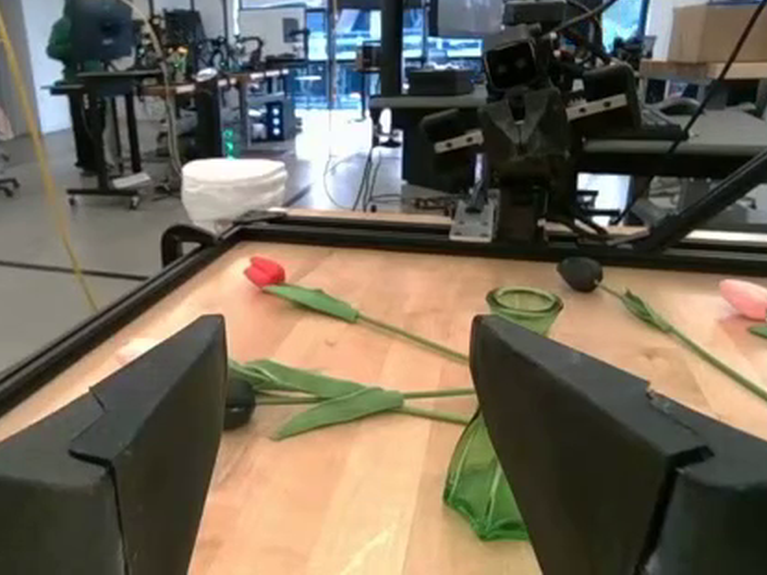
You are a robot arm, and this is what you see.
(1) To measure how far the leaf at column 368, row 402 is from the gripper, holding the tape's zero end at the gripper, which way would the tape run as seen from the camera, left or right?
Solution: right
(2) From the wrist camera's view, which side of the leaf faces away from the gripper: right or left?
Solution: right
